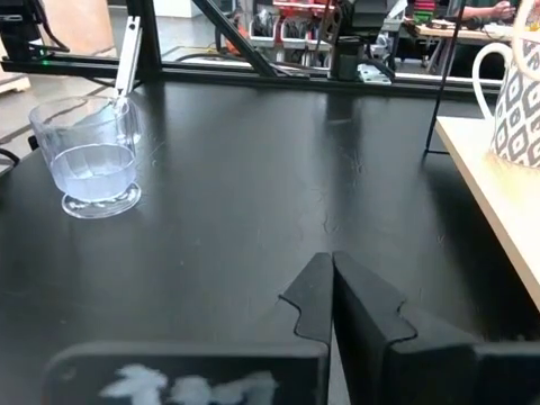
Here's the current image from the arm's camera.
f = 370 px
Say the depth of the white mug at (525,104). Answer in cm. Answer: ~29 cm
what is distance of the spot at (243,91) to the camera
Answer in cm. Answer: ~63 cm
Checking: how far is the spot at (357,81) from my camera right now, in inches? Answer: ~25 in
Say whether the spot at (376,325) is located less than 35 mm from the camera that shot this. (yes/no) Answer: No
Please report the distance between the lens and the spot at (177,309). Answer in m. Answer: ~0.24 m
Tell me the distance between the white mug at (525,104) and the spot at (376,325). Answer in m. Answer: ~0.32 m
